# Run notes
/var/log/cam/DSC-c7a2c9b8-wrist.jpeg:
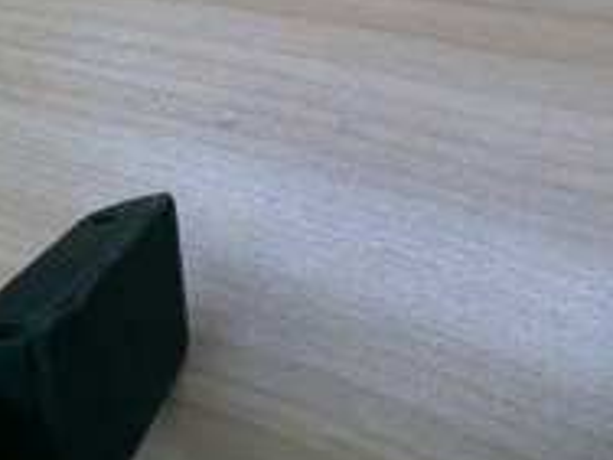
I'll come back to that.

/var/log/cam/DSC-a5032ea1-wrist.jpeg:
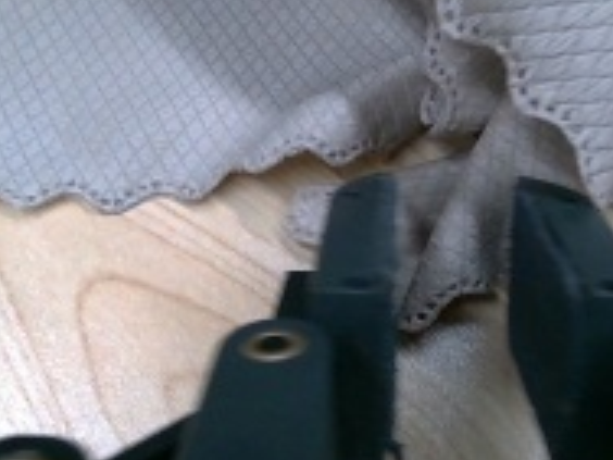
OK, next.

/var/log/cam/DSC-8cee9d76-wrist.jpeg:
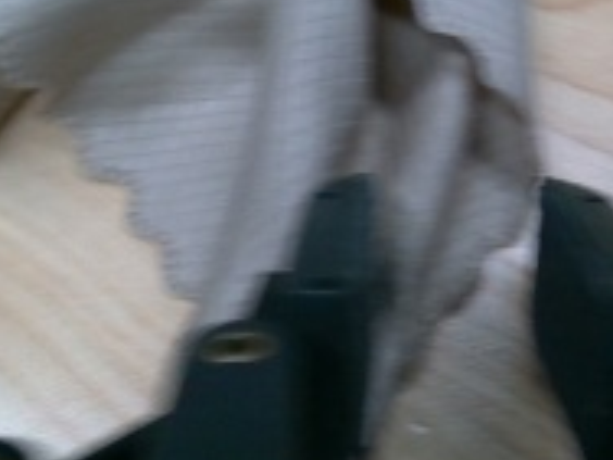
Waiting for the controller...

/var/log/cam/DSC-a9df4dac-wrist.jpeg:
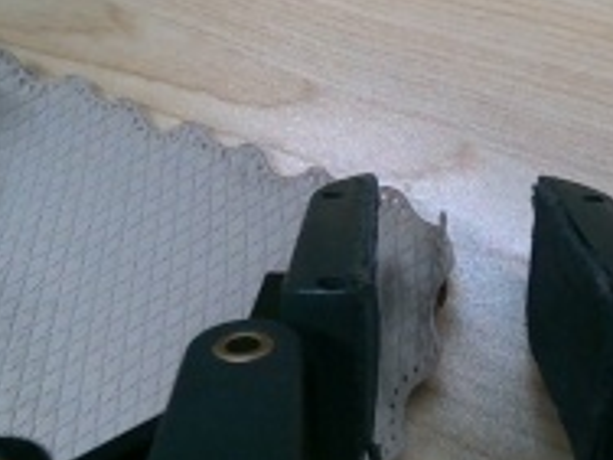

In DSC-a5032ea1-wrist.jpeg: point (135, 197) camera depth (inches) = 4.9
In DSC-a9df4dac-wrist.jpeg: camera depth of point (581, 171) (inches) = 4.6
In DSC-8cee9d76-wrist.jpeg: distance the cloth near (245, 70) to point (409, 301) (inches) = 1.9
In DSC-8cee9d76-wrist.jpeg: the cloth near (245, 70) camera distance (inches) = 4.6
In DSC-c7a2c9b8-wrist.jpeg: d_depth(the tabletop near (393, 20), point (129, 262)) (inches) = 2.0
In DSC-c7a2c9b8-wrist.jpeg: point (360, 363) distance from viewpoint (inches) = 4.0
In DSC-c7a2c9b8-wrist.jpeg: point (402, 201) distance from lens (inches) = 4.4
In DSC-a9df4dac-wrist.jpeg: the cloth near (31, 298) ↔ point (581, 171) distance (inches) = 3.6
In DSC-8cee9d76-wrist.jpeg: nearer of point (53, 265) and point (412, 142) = point (412, 142)
